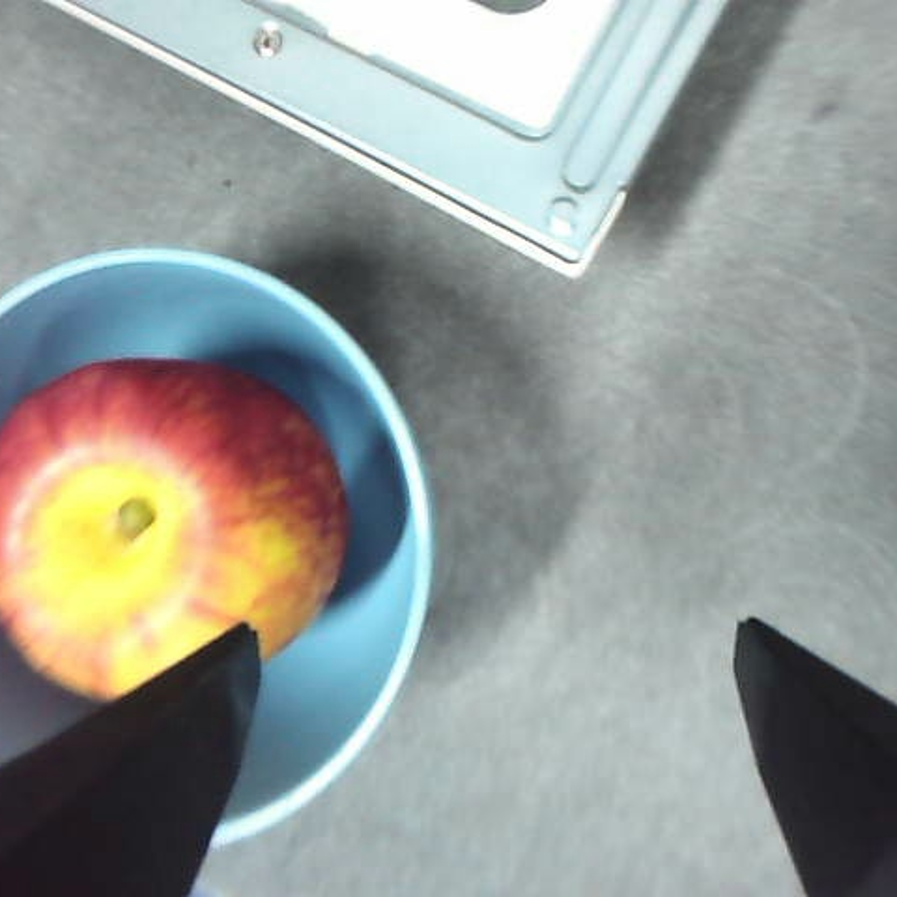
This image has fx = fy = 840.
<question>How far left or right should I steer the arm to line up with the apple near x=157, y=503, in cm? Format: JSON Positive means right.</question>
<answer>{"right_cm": -6.6}</answer>
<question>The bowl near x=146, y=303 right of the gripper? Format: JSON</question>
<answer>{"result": false}</answer>
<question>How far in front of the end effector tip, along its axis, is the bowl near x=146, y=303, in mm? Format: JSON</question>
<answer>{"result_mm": 83}</answer>
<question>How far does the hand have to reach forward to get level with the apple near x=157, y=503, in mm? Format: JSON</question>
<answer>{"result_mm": 45}</answer>
